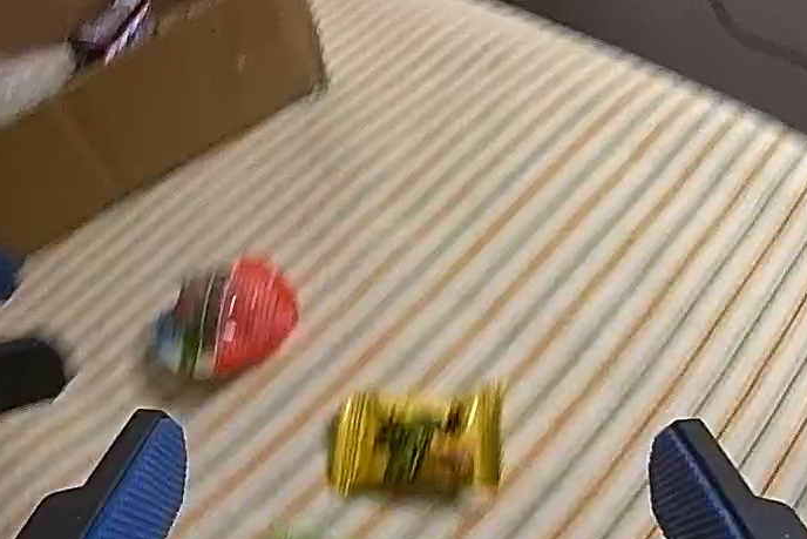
Suppose the photo is turned upside down. Does the red-and-blue jelly cup end up nearer the top than the yellow candy packet at (x=415, y=442)?
A) no
B) yes
A
Along the image's horizontal, which way should someone push the red-and-blue jelly cup to move it toward the yellow candy packet at (x=415, y=442), left or right?
A) right
B) left
A
If a bug swapped left and right in a detector, which object would it wrongly call the right one, the yellow candy packet at (x=415, y=442) or the red-and-blue jelly cup?
A) the yellow candy packet
B) the red-and-blue jelly cup
B
With scissors working up from the picture's bottom, which of the yellow candy packet at (x=415, y=442) or the red-and-blue jelly cup do they reach first?
A) the red-and-blue jelly cup
B) the yellow candy packet
B
If the cardboard box at (x=173, y=128) were pushed a little toward the right edge of the frame, would it get farther from the centre?
A) no
B) yes
A
